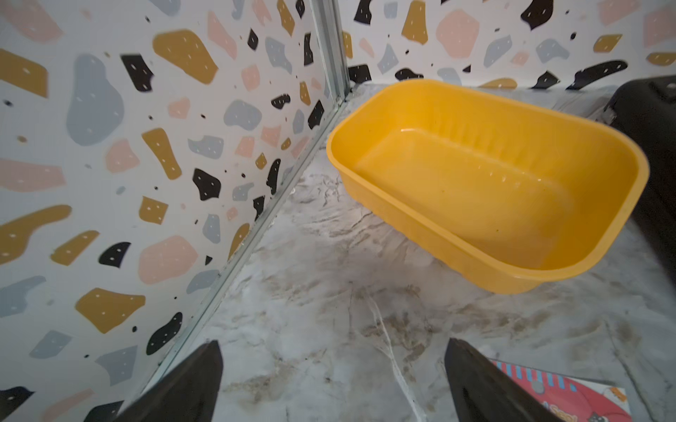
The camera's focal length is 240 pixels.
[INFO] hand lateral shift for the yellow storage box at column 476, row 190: Right: 0.158 metres
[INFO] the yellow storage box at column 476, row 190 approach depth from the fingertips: 0.187 metres
